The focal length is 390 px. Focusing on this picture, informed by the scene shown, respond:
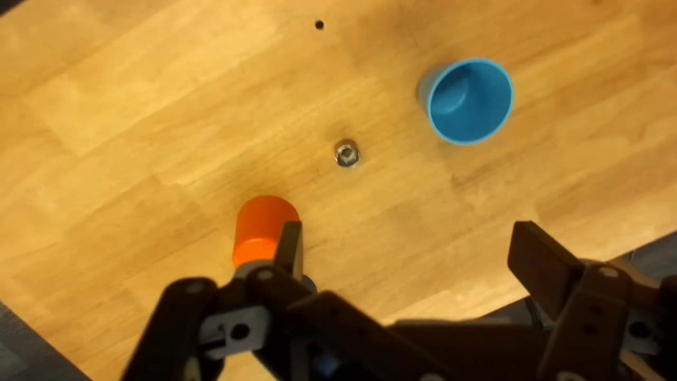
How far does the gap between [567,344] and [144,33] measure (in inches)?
17.38

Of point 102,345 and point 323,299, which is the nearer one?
point 323,299

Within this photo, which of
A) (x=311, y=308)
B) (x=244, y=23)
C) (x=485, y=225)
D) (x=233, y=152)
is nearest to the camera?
(x=311, y=308)

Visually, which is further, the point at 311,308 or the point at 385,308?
the point at 385,308

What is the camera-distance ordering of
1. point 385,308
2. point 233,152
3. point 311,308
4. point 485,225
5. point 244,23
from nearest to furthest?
point 311,308 < point 244,23 < point 233,152 < point 485,225 < point 385,308

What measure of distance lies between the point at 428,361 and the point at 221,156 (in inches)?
16.14

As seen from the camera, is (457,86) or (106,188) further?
(106,188)

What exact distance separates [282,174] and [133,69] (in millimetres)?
189

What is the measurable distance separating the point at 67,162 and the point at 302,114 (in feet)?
0.90

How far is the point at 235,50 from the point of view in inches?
15.83

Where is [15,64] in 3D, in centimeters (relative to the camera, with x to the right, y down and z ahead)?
(-33.4, -13.2, 40.0)

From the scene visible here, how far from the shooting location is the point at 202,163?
44.9 cm

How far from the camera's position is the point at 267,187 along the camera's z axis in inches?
18.25

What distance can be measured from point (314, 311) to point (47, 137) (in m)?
0.47

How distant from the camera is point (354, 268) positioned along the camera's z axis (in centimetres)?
51.3

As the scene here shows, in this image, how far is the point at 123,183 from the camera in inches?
17.91

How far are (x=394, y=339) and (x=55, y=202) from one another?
51.6cm

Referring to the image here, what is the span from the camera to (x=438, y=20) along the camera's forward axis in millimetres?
398

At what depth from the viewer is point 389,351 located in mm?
75

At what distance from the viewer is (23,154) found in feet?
1.43

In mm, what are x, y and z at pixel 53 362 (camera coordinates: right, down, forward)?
(-1147, 682, 1559)

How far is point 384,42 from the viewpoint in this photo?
40.5 cm

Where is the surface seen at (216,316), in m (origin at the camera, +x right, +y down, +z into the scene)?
(-0.033, 0.033, 0.105)
